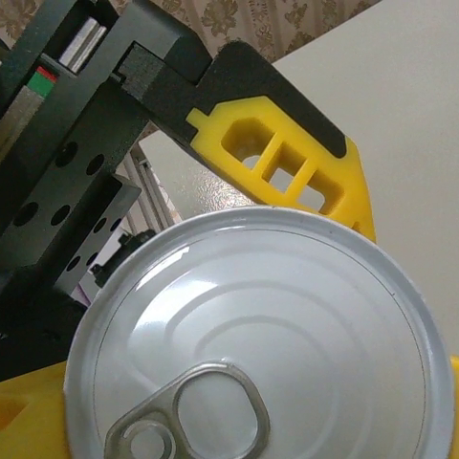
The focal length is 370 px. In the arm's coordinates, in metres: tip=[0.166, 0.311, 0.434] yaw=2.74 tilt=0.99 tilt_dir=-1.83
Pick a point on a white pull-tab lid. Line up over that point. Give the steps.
White pull-tab lid: at (278, 294)
Going straight down, the gripper lands at: (257, 371)
Gap right in the picture ~ 0.010 m
Gap up in the picture ~ 0.009 m
Picture right, in the arm's axes = (cos(yaw), sin(yaw)) = (cos(2.74), sin(2.74)) = (-0.920, 0.391)
Picture up, in the arm's axes = (-sin(yaw), cos(yaw)) = (-0.391, -0.920)
Move = gap right * picture right + gap up * picture up = 0.010 * (-0.920, 0.391) + 0.009 * (-0.391, -0.920) = (-0.013, -0.004) m
Goal = tip + move = (0.166, 0.311) + (-0.013, -0.004) = (0.153, 0.307) m
Distance to move = sqrt((-0.013)**2 + (-0.004)**2) = 0.014 m
Lined up to begin with (within 0.02 m)? 0.014 < 0.02, so yes
